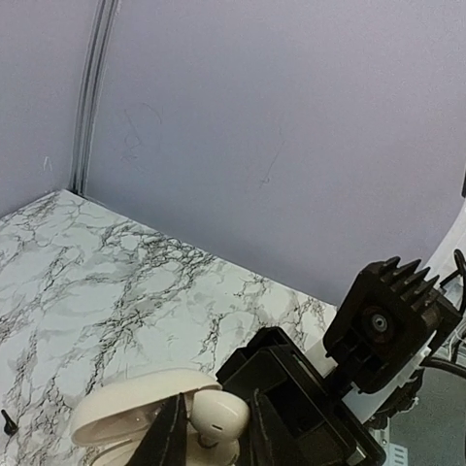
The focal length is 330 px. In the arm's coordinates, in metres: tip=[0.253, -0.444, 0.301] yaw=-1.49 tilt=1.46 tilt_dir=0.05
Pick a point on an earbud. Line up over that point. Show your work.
Earbud: at (220, 415)
Going straight down, the gripper lands at: (217, 410)
Error right in the image: about -0.001 m
Error up in the image: about -0.005 m
Image right, in the arm's axes = (cos(yaw), sin(yaw)) = (cos(-1.49), sin(-1.49)) = (0.081, -0.997)
Image up, in the arm's axes = (-sin(yaw), cos(yaw)) = (0.997, 0.081)
Move = error right * image right + error up * image up = -0.001 * (0.081, -0.997) + (-0.005) * (0.997, 0.081) = (-0.005, 0.001) m
Target = tip + move = (0.253, -0.444) + (-0.005, 0.001) = (0.248, -0.443) m
Distance to move = sqrt((-0.005)^2 + 0.001^2) = 0.005 m
Lined up to begin with (within 0.02 m)? 0.005 < 0.02, so yes
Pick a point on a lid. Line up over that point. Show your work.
Lid: at (118, 412)
Going straight down, the gripper lands at: (217, 410)
Error right in the image: about -0.030 m
Error up in the image: about -0.006 m
Image right, in the arm's axes = (cos(yaw), sin(yaw)) = (cos(-1.49), sin(-1.49)) = (0.081, -0.997)
Image up, in the arm's axes = (-sin(yaw), cos(yaw)) = (0.997, 0.081)
Move = error right * image right + error up * image up = -0.030 * (0.081, -0.997) + (-0.006) * (0.997, 0.081) = (-0.008, 0.029) m
Target = tip + move = (0.253, -0.444) + (-0.008, 0.029) = (0.245, -0.415) m
Distance to move = sqrt((-0.008)^2 + 0.029^2) = 0.030 m
Lined up to begin with (within 0.02 m)? 0.030 >= 0.02, so no
